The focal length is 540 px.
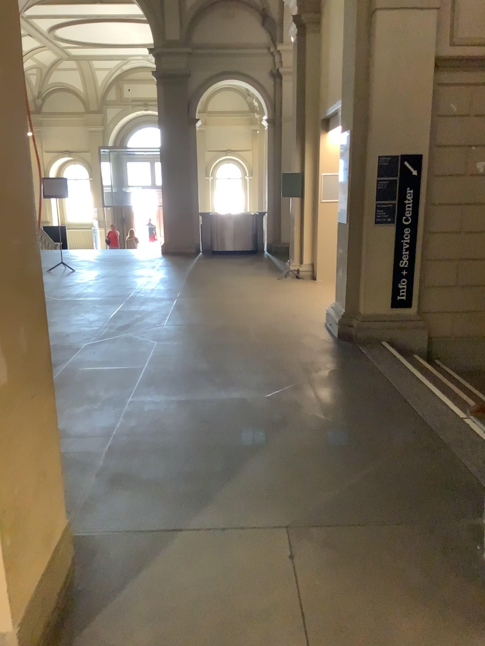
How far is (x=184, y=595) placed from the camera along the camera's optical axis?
81.1 inches

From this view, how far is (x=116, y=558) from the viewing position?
228cm

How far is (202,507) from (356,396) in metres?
1.76

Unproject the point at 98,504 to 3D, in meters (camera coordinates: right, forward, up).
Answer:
(-0.71, 2.66, -0.93)

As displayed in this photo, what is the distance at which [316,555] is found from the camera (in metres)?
2.29

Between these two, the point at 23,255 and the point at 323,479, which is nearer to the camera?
the point at 23,255

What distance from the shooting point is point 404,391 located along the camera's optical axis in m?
4.11

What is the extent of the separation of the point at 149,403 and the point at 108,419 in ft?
1.16

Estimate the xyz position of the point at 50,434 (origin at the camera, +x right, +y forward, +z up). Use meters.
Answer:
(-0.71, 2.00, -0.44)

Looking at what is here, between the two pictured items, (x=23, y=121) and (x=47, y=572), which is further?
(x=47, y=572)

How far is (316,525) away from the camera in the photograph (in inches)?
98.0

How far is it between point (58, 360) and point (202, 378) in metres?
1.41

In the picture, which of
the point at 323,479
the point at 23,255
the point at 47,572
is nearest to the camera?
the point at 23,255

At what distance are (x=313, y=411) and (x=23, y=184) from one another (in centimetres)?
260

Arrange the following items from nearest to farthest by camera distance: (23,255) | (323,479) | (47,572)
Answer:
(23,255)
(47,572)
(323,479)

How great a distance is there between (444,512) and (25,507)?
190 centimetres

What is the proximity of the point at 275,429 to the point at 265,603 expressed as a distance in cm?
151

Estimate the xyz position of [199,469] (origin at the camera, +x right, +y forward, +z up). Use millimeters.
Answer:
(-234, 2998, -857)

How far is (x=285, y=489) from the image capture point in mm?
2781

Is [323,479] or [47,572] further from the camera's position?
[323,479]

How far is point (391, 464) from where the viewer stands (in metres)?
3.02

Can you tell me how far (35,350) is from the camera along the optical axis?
5.98 ft

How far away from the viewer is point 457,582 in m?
2.11
